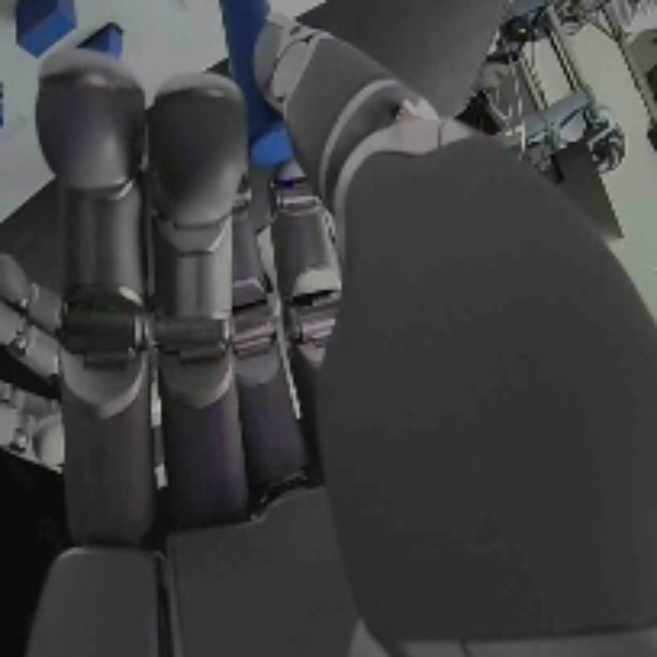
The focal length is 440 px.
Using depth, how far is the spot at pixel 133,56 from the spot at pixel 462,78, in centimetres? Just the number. 40.8
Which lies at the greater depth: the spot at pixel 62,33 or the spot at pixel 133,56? spot at pixel 133,56
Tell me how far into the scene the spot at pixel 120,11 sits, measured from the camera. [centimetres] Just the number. 16.1
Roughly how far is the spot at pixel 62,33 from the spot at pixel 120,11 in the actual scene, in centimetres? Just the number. 3.9
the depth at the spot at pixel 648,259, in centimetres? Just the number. 292.3
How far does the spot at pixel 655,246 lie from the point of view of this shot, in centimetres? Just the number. 285.3
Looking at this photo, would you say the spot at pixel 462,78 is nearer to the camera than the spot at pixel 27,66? No
